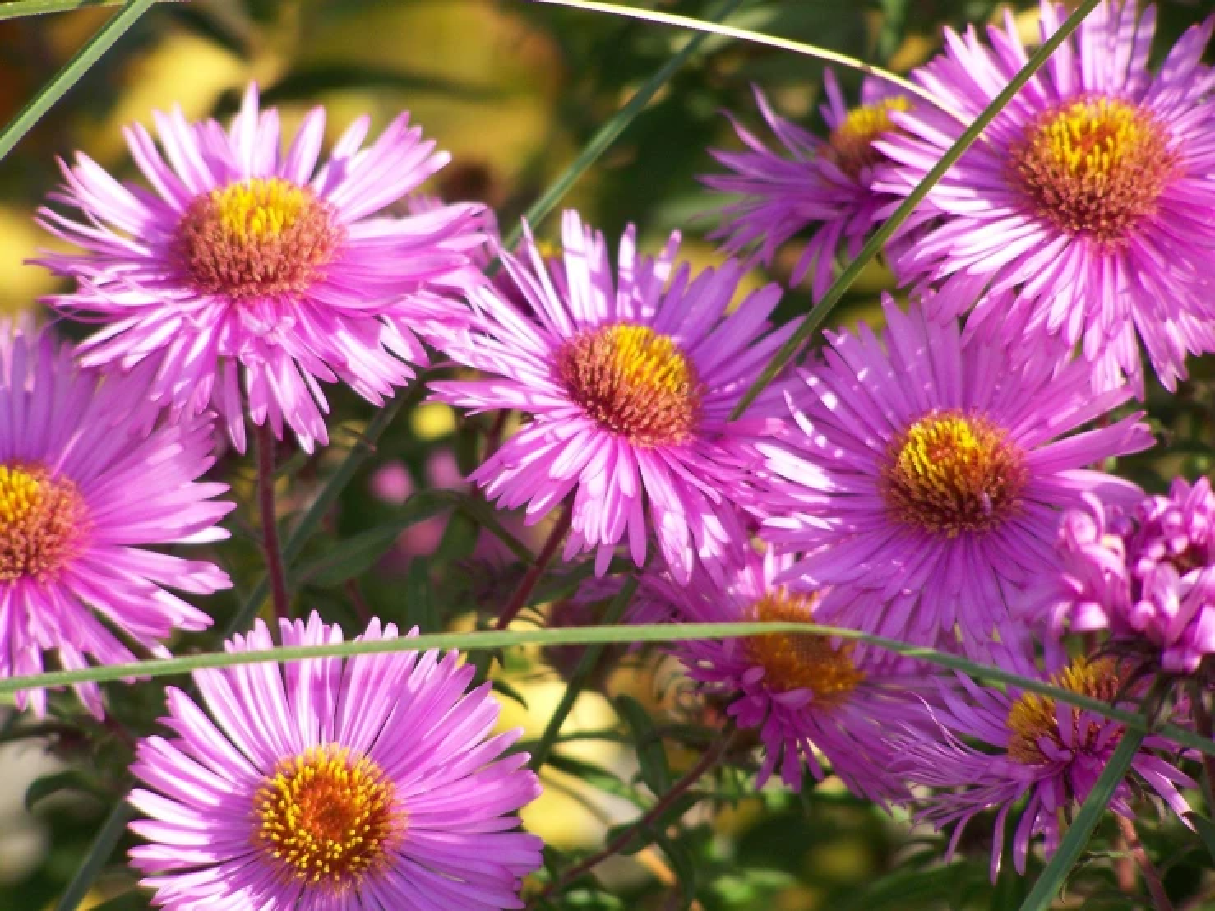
Q1. How big is the flower disc floret near (257, 239) along its longest side?
A1. 1.6 centimetres

Q2. the purple flower near (262, 265) how wide
A2. 3.9 centimetres

Q3. Distance of the thin stem near (270, 522) from the lens?
A3. 21.2 centimetres

